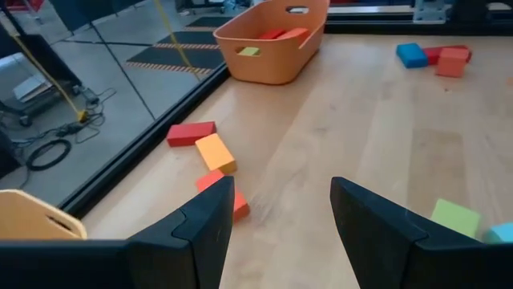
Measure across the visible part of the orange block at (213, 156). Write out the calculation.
Actual size ≈ 2.8 cm
Edges: (205, 161), (227, 149)
Apparent size = √((227 - 205)² + (161 - 149)²) = 25 px
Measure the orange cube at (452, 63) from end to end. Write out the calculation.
Actual size ≈ 3.8 cm
Edges: (449, 76), (456, 48)
Apparent size = √((456 - 449)² + (76 - 48)²) = 29 px
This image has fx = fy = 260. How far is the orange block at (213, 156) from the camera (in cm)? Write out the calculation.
Depth = focal length × actual size / apparent size = 260 × 2.8 / 25 = 29.1 cm
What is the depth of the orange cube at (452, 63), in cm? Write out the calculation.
Depth = focal length × actual size / apparent size = 260 × 3.8 / 29 = 34.1 cm
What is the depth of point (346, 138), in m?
0.306
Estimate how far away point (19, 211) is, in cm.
20.7
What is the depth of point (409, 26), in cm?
47.8
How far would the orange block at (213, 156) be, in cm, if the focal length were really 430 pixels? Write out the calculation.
Depth = focal length × actual size / apparent size = 430 × 2.8 / 25 = 48.2 cm
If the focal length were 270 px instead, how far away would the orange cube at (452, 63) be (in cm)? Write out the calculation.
Depth = focal length × actual size / apparent size = 270 × 3.8 / 29 = 35.4 cm
